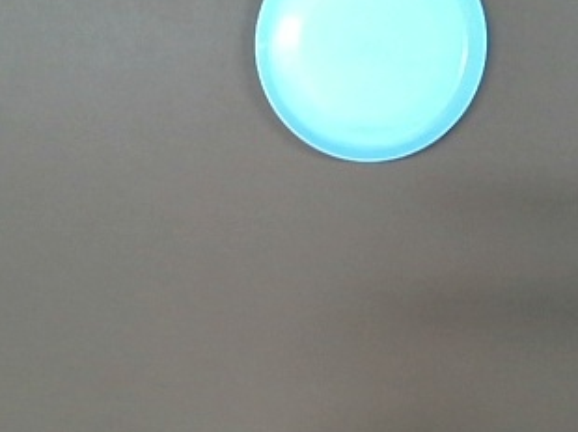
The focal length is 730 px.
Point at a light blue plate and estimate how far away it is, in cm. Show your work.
Location: (373, 27)
Opposite edges: (256, 42), (485, 42)
Size in pixels = 485 - 256 = 229 px
Physical size ≈ 18.5 cm
Distance from the camera = focal length · physical size / size in pixels = 730 · 18.5 / 229 = 59.0 cm
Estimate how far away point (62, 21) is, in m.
0.602
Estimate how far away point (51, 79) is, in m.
0.612
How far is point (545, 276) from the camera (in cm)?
63.1
